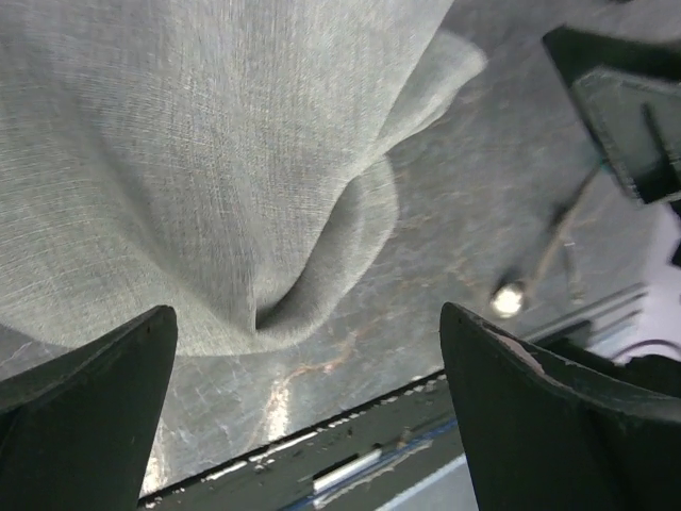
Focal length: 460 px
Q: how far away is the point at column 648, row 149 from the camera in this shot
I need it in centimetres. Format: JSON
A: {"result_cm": 24.6}
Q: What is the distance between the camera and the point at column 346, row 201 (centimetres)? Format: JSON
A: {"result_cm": 24.5}
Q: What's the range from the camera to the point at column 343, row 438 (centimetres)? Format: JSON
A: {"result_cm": 34.7}
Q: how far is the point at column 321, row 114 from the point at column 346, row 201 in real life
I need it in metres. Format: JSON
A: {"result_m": 0.051}
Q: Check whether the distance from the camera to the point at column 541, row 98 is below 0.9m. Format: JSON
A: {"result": true}
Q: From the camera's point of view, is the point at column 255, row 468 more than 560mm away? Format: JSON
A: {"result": false}
